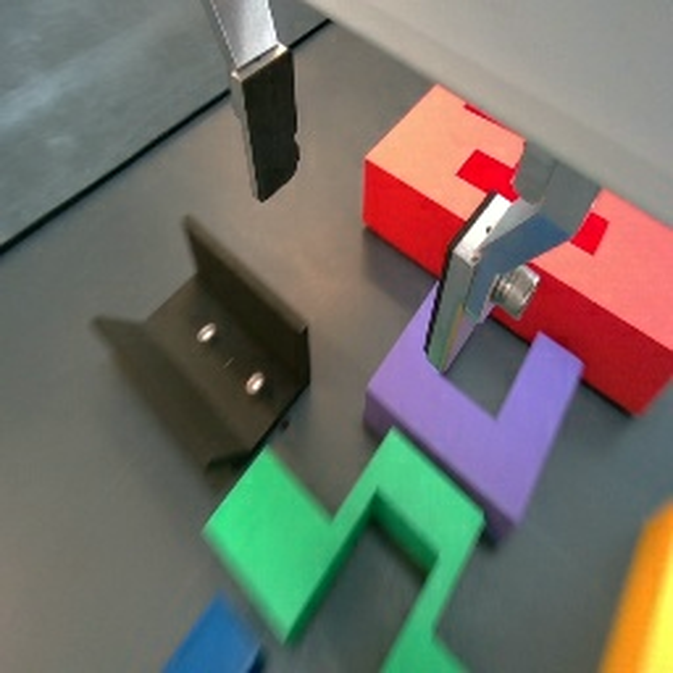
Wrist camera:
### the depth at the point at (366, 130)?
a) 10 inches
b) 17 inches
b

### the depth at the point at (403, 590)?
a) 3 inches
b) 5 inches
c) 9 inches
c

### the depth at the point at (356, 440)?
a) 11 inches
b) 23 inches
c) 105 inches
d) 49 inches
a

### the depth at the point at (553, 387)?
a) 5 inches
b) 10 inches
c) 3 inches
b

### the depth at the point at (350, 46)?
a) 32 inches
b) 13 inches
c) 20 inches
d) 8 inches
c

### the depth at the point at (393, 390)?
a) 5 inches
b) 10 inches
b

